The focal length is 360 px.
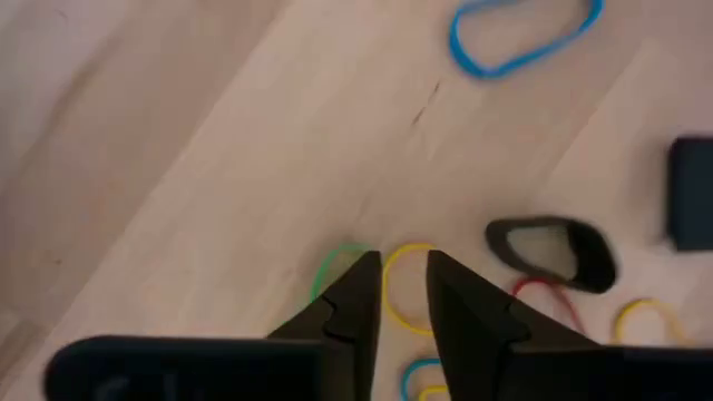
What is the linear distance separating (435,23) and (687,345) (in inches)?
8.02

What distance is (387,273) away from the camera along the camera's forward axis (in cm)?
16.2

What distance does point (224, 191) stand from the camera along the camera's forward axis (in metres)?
0.15

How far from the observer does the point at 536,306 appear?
0.17m

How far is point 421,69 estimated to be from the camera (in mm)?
159

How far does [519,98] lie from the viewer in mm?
163

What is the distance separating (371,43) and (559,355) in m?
0.14

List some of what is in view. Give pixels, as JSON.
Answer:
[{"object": "blue band", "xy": [524, 32]}, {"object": "yellow band", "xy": [401, 292]}, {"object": "green band", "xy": [335, 261]}]

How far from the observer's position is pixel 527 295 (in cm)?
16.8

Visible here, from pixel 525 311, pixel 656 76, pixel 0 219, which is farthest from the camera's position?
pixel 656 76

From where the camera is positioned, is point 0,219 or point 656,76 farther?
point 656,76

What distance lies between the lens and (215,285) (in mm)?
156

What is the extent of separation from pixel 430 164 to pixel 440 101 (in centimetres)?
2.8

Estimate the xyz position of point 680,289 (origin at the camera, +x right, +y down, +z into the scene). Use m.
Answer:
(0.156, 0.041, 0.174)

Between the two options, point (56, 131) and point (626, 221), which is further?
point (626, 221)

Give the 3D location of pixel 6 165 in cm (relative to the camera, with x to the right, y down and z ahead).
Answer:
(-14.6, -1.6, 14.7)

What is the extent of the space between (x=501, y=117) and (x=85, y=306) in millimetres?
200

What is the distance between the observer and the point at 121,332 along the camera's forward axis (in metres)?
0.15
